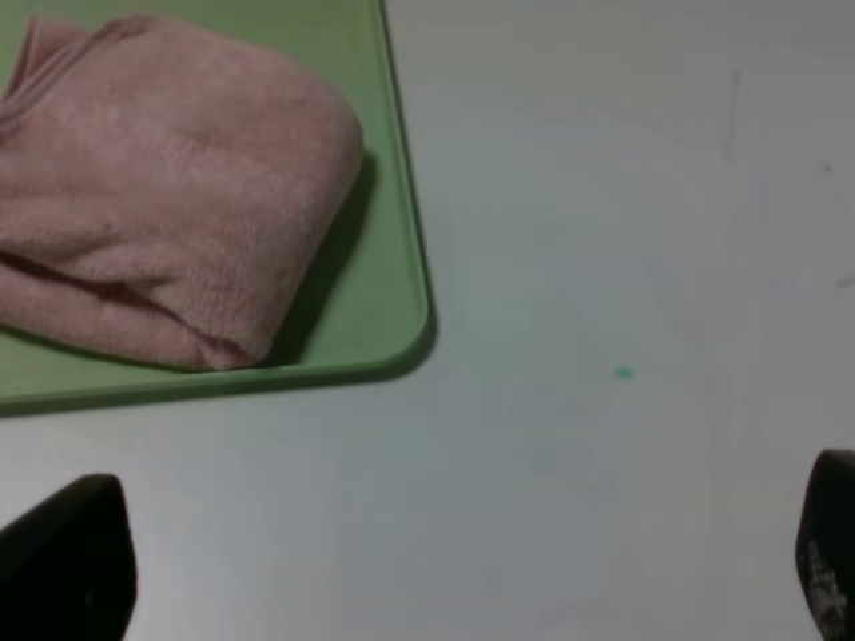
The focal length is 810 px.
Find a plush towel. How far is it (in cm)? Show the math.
Location: (179, 163)
Edge pixels: (113, 354), (210, 32)
Size in pixels = sqrt((210 - 113)^2 + (354 - 32)^2) = 336 px
Actual size ≈ 17.9 cm
Distance from the camera = focal length * actual size / size in pixels = 810 * 17.9 / 336 = 43.2 cm
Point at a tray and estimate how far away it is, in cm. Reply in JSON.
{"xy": [357, 326], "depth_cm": 41.8}
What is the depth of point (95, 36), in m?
0.432
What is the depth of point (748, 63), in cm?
53.0
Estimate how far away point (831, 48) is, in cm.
54.0
